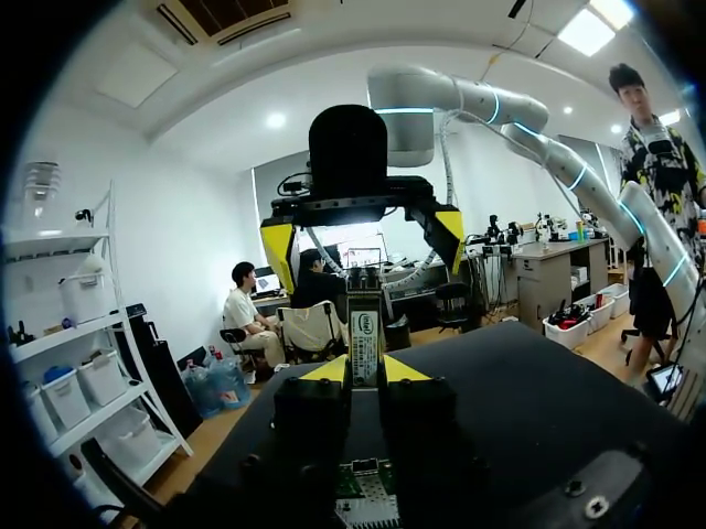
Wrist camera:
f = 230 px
The depth at the spot at pixel [542, 254] is 1.46 m.
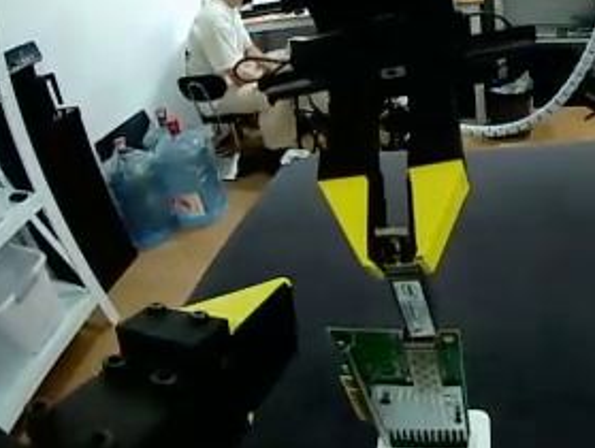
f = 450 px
The depth at the optical module at [412, 306] is 0.18 m.
